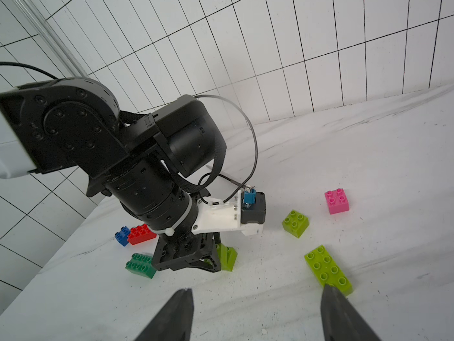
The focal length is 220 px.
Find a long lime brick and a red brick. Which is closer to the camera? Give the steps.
Long lime brick: pixel (327, 269), depth ~ 29.2 cm
Red brick: pixel (141, 233), depth ~ 48.3 cm
Depths: 29.2 < 48.3
Answer: long lime brick
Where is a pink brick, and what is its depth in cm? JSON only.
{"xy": [337, 201], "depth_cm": 36.2}
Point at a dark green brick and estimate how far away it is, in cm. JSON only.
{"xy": [140, 264], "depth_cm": 41.4}
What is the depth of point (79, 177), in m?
0.723
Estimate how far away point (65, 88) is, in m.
0.172
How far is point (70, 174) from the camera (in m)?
0.700
